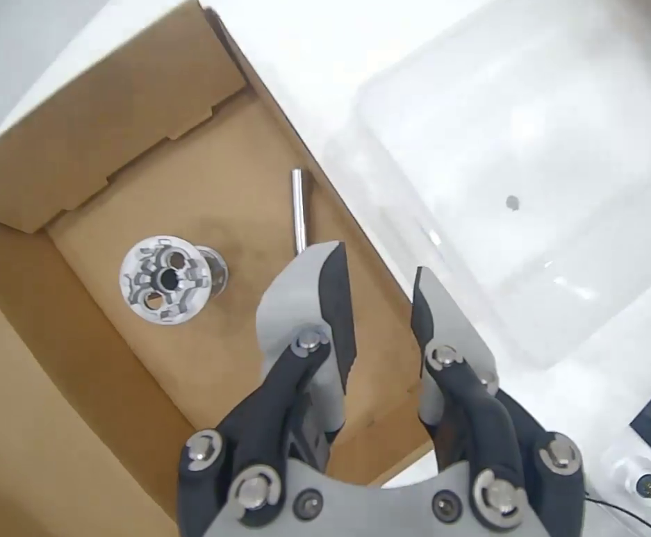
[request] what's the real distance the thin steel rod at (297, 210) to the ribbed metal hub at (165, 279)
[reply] 103 mm
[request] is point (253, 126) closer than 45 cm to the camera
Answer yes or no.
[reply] yes
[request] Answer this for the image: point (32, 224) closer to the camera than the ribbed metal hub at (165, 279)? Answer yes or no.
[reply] no
